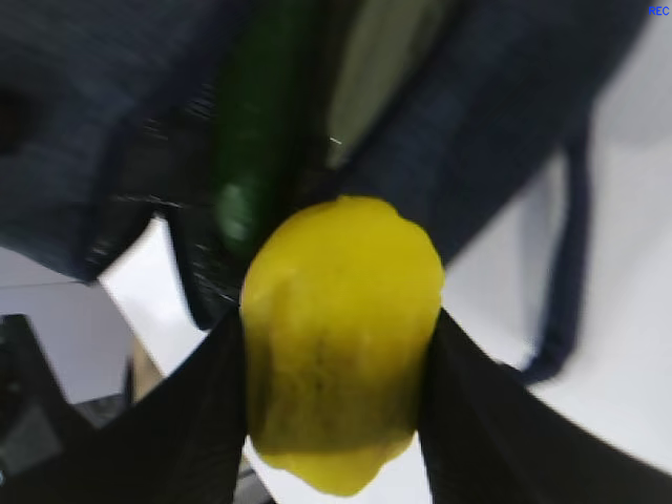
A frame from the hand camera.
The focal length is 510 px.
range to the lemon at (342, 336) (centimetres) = 10
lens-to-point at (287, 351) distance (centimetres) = 10
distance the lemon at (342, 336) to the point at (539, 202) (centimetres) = 16
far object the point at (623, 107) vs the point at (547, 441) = point at (623, 107)
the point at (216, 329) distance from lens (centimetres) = 10
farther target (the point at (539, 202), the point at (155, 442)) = point at (539, 202)
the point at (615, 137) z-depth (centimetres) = 21
